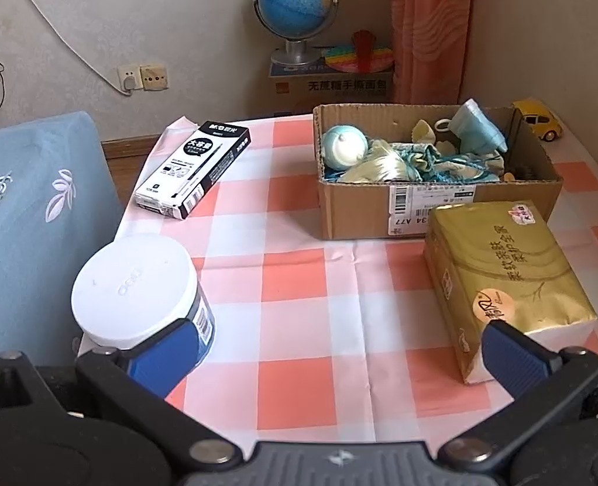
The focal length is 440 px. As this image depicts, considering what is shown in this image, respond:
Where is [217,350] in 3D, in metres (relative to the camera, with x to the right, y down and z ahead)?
(-0.065, 0.084, 0.333)

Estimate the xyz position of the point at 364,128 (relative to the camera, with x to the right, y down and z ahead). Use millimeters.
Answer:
(69, -123, 456)

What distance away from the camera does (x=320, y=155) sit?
0.38m

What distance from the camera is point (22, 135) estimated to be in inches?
30.43

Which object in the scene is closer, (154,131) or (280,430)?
(280,430)

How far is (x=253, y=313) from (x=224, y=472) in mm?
299

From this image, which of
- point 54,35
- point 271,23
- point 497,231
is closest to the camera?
point 497,231

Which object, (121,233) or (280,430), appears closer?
(280,430)

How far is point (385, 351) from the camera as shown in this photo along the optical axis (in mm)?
318

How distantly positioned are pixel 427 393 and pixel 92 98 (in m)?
1.46

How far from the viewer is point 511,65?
26.53 inches

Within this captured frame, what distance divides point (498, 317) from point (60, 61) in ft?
4.94

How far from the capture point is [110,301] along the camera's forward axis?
28.6cm

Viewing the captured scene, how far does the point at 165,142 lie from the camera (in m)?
0.55

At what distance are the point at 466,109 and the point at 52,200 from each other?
736 mm

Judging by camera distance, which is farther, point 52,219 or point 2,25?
point 2,25

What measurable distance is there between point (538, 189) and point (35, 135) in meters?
0.89

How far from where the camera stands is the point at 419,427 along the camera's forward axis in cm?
27.2

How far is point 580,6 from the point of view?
0.43m

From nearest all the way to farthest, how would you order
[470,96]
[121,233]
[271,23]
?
[121,233]
[470,96]
[271,23]

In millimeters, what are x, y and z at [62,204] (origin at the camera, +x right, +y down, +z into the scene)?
(-470, -70, 772)

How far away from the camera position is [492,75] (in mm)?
762

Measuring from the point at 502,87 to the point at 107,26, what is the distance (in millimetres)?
1160
